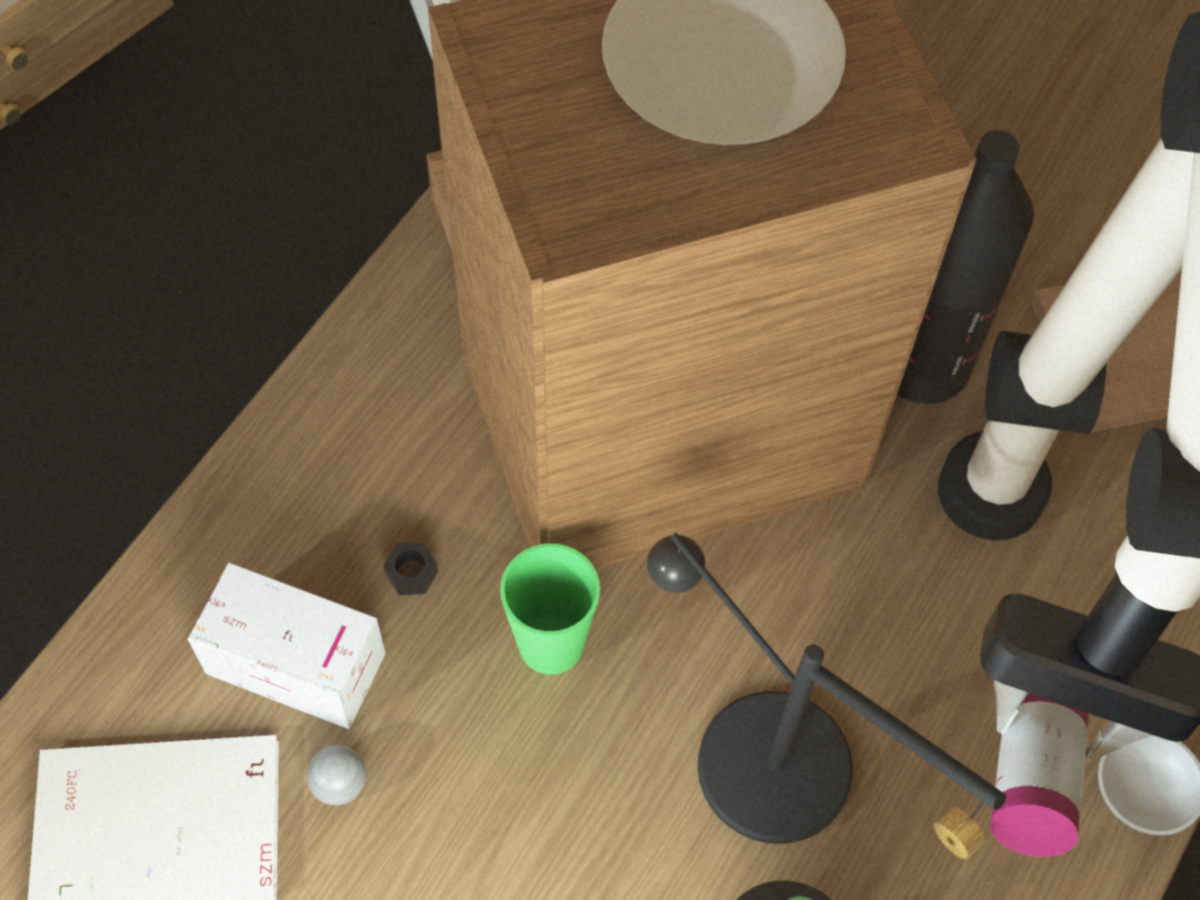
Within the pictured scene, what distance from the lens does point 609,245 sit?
3.489ft

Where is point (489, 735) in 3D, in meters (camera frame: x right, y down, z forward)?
(-0.088, 0.228, 1.390)

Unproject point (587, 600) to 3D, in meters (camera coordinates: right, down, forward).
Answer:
(-0.010, 0.119, 1.370)

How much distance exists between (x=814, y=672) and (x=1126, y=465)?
48.5cm

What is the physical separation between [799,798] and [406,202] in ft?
4.197

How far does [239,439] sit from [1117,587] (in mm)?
787

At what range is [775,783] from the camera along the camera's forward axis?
1.361 metres

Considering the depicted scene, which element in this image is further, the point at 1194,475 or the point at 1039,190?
the point at 1039,190

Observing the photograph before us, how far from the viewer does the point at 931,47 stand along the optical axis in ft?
5.669

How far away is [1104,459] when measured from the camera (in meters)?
1.516

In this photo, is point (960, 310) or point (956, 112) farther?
point (956, 112)

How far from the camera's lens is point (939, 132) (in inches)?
43.62

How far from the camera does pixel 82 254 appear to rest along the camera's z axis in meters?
2.348

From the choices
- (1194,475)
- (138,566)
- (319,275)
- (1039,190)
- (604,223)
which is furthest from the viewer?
(319,275)

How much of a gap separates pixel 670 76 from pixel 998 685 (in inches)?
17.55

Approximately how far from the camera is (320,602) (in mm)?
1356

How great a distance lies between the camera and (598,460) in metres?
1.284
